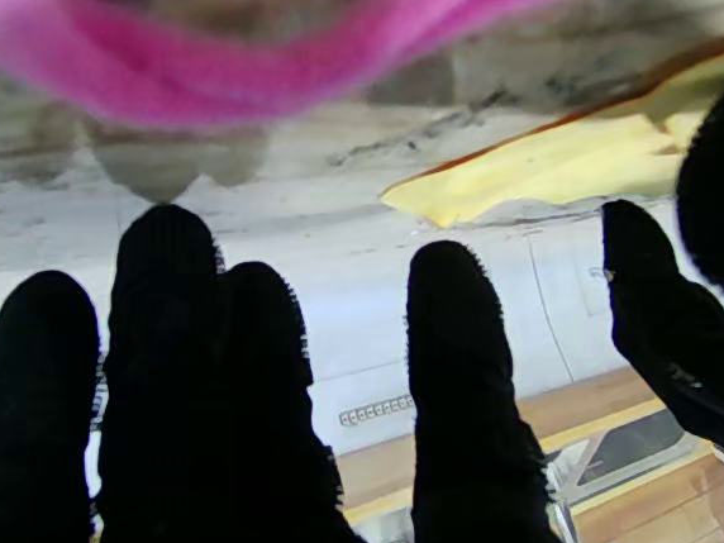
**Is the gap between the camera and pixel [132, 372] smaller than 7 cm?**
no

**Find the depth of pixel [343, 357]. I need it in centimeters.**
47.5 cm

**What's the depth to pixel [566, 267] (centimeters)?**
62.6 cm

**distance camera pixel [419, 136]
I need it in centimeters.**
10.5 cm

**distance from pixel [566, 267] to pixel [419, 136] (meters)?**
0.548 m

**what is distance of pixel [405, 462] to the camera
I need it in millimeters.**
482 mm

